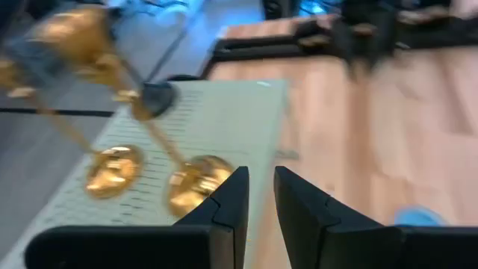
[request] gripper-frame offset to the gold candle stick holder at pixel (x=73, y=32)?
[reply] 0.085 meters left, 0.063 meters up, 0.020 meters forward
